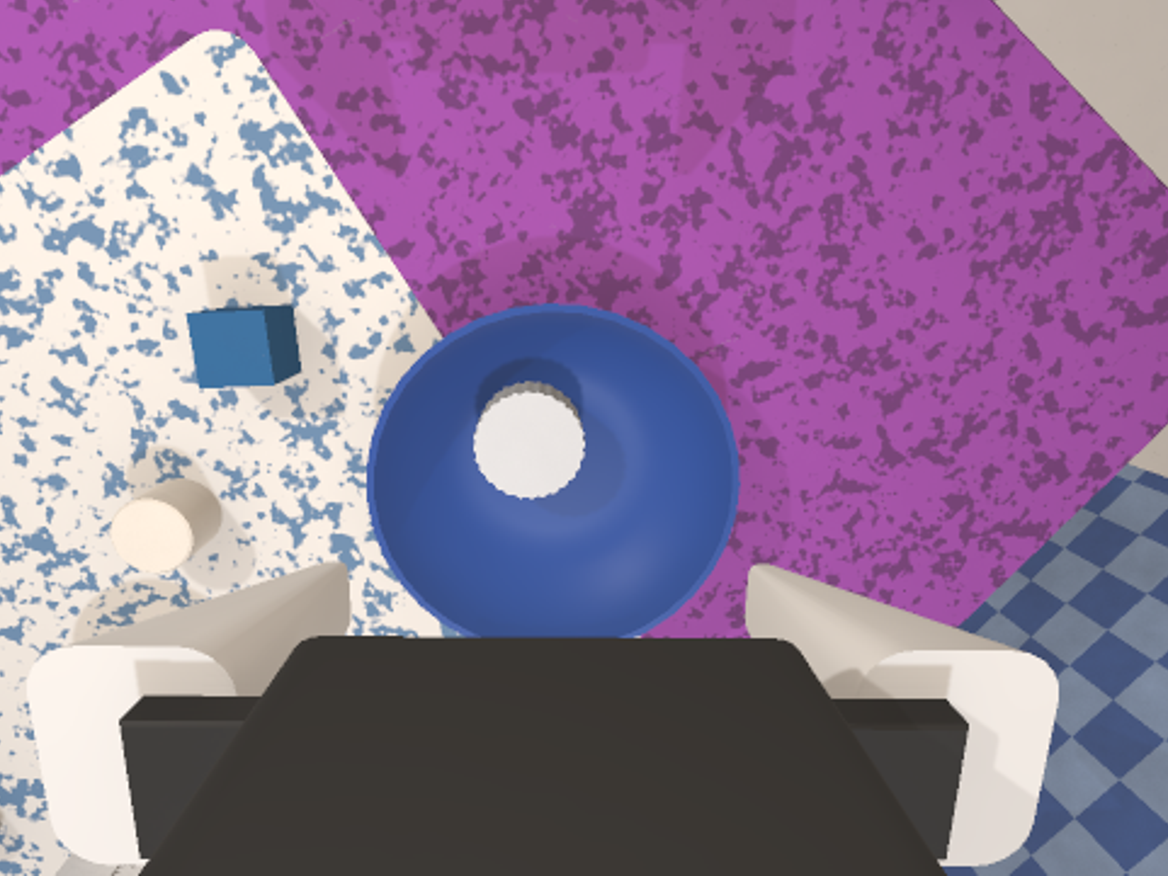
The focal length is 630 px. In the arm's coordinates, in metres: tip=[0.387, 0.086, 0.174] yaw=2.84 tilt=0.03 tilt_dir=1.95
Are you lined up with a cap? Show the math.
Cap: pixel (530, 440)
Spot straight below the gripper: (545, 440)
Offset right in the image: about -0.005 m
Offset up in the image: about 0.000 m
Image right, in the arm's axes = (cos(yaw), sin(yaw)) = (cos(2.84), sin(2.84)) = (-0.955, 0.297)
Image up, in the arm's axes = (-sin(yaw), cos(yaw)) = (-0.297, -0.955)
Move = offset right * image right + offset up * image up = -0.005 * (-0.955, 0.297) + 0.000 * (-0.297, -0.955) = (0.005, -0.001) m
Goal = tip + move = (0.387, 0.086) + (0.005, -0.001) = (0.392, 0.085) m
Distance to move = sqrt(0.005^2 + (-0.001)^2) = 0.005 m
Lined up (within 0.02 m)? 0.005 < 0.02, so yes
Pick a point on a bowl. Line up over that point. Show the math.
Bowl: pixel (586, 532)
Spot straight below the gripper: (545, 440)
Offset right in the image: about 0.019 m
Offset up in the image: about -0.050 m
Image right, in the arm's axes = (cos(yaw), sin(yaw)) = (cos(2.84), sin(2.84)) = (-0.955, 0.297)
Image up, in the arm's axes = (-sin(yaw), cos(yaw)) = (-0.297, -0.955)
Move = offset right * image right + offset up * image up = 0.019 * (-0.955, 0.297) + (-0.050) * (-0.297, -0.955) = (-0.003, 0.053) m
Goal = tip + move = (0.387, 0.086) + (-0.003, 0.053) = (0.384, 0.139) m
Distance to move = sqrt((-0.003)^2 + 0.053^2) = 0.053 m
Lined up before the move (within 0.02 m)? 0.053 >= 0.02, so no
